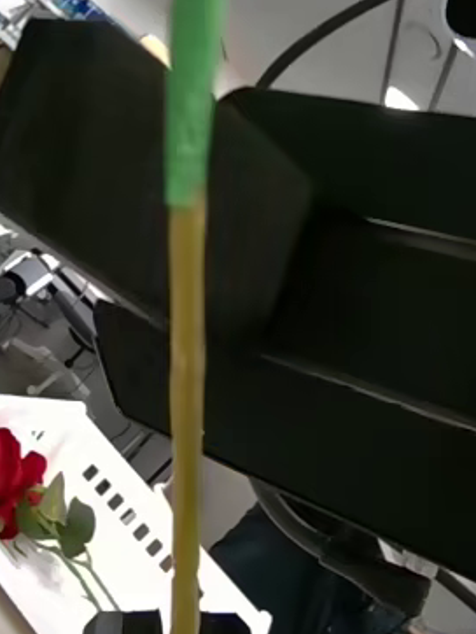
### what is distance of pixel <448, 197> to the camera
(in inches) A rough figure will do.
Approx. 4 inches.

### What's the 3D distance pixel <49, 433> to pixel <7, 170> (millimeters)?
Approx. 829 millimeters.

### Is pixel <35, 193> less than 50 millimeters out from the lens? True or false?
False.

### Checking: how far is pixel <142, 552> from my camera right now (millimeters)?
Approx. 863 millimeters.

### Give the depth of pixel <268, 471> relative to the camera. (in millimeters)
Approx. 107 millimeters.

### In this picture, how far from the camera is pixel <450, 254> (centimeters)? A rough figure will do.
Approx. 9 centimeters.

